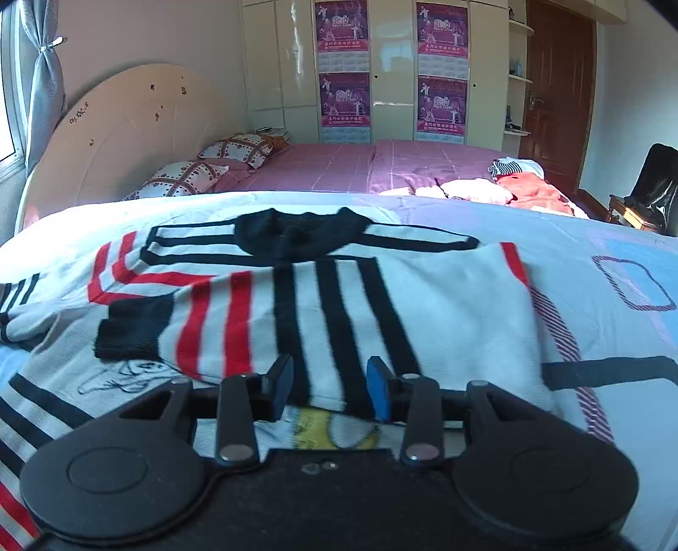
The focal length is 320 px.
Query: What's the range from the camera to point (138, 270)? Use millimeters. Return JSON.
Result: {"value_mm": 306}
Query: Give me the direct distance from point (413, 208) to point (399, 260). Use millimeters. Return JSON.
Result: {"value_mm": 148}
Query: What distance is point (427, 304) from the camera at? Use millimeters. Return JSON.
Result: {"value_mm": 242}
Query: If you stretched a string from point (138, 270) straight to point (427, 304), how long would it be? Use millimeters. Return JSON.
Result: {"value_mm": 299}
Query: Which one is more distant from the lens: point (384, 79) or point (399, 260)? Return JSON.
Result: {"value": "point (384, 79)"}
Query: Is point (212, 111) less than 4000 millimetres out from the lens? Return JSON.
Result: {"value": true}
